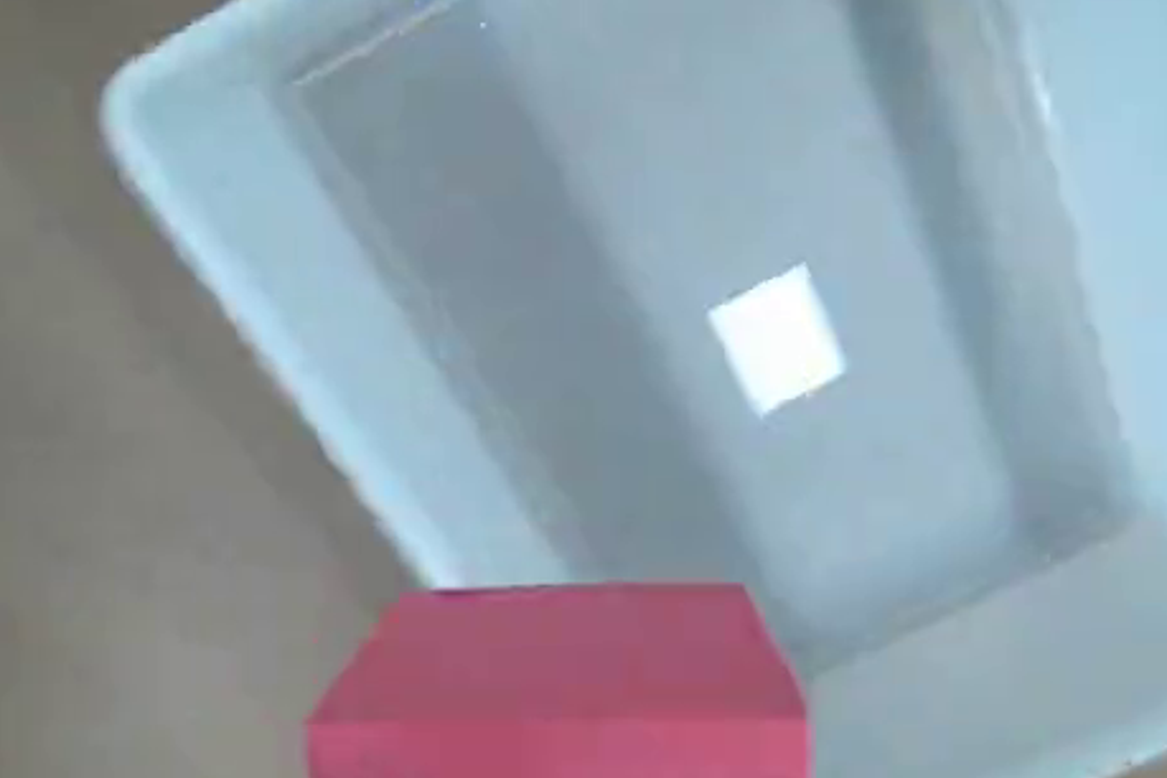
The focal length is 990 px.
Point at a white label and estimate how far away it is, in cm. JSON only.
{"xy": [776, 336], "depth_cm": 35.5}
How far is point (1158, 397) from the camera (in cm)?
34.4
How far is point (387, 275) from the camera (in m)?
0.324
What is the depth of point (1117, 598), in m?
0.391
